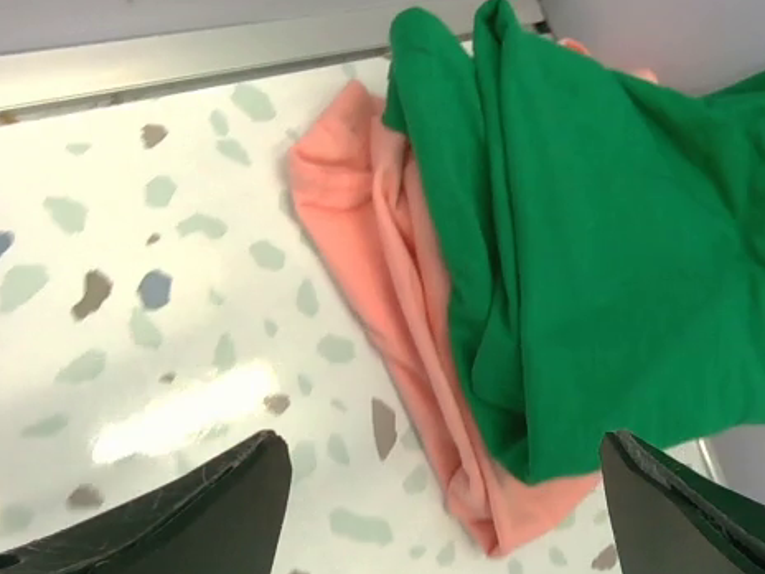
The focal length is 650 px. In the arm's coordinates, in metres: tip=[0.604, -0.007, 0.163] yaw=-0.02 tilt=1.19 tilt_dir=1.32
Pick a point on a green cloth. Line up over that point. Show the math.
Green cloth: pixel (630, 225)
Where the gripper would land: (273, 483)
Offset right in the image ≈ 0.141 m
Offset up in the image ≈ 0.121 m
Image right, in the arm's axes = (cos(yaw), sin(yaw)) = (cos(-0.02), sin(-0.02)) = (1.000, -0.020)
Image up, in the arm's axes = (-sin(yaw), cos(yaw)) = (0.020, 1.000)
Move = offset right × image right + offset up × image up = 0.141 × (1.000, -0.020) + 0.121 × (0.020, 1.000) = (0.143, 0.118) m
Goal = tip + move = (0.604, -0.007) + (0.143, 0.118) = (0.747, 0.111) m
Distance to move = √(0.143² + 0.118²) = 0.185 m
Already lined up (within 0.02 m)? 0.185 ≥ 0.02, so no
